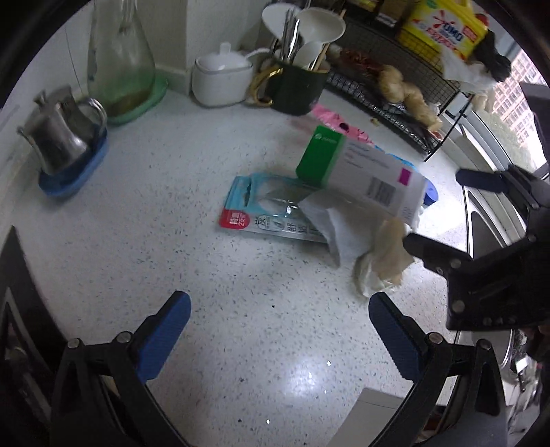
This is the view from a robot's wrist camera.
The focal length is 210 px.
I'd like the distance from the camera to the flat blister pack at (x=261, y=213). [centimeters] 20.0cm
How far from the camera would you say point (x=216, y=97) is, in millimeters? 226mm
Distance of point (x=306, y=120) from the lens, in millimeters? 282mm
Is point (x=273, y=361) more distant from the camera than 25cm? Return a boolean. False
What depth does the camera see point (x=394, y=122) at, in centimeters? 31.2cm
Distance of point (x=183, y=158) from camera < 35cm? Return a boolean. True
